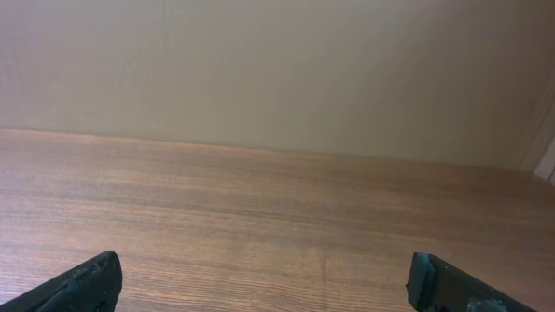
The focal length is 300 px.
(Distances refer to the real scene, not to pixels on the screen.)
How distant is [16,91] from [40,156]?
7.31 inches

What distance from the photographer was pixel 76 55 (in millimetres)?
569

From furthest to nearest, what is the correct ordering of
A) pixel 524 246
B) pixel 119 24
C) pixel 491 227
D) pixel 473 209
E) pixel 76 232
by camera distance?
pixel 119 24 > pixel 473 209 > pixel 491 227 > pixel 524 246 > pixel 76 232

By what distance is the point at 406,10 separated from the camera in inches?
20.84

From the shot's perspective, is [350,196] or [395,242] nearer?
[395,242]

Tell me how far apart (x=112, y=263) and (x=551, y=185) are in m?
0.769

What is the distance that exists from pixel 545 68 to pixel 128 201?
2.489 feet

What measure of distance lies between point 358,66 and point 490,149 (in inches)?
13.24

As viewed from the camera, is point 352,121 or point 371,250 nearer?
point 371,250

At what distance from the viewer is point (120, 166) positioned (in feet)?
1.728

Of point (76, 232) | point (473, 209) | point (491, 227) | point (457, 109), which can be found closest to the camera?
point (76, 232)

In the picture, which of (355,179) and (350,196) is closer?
(350,196)

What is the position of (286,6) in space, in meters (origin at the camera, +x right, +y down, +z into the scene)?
(0.016, -0.261, 0.529)

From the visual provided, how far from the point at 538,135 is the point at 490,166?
4.08 inches

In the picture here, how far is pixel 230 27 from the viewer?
545mm

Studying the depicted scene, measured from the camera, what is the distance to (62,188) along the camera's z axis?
1.476 feet

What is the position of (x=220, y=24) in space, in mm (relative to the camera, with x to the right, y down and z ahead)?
(-103, -238, 543)

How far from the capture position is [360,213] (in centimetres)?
45.7

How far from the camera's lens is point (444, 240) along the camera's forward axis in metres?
0.414

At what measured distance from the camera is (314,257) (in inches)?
14.36

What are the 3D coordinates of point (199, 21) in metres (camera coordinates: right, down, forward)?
(-0.141, -0.242, 0.541)

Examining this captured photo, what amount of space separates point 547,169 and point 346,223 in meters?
0.499

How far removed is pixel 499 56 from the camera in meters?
0.558
